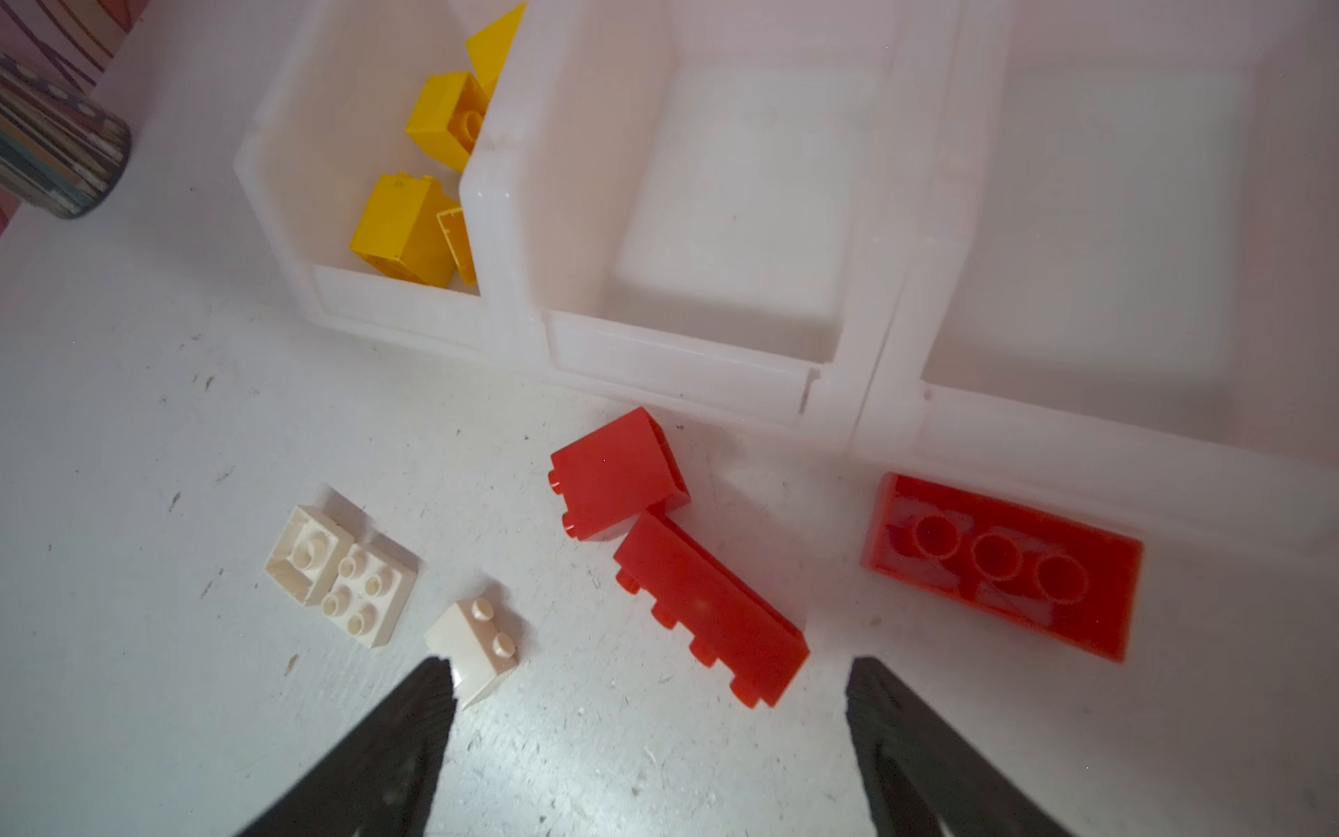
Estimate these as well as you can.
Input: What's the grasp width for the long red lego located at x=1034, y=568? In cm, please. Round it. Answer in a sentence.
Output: The width across the long red lego located at x=1034, y=568 works out to 3 centimetres.
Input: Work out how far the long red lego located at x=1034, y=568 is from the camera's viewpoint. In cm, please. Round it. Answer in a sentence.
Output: The distance between the camera and the long red lego located at x=1034, y=568 comes out to 13 centimetres.
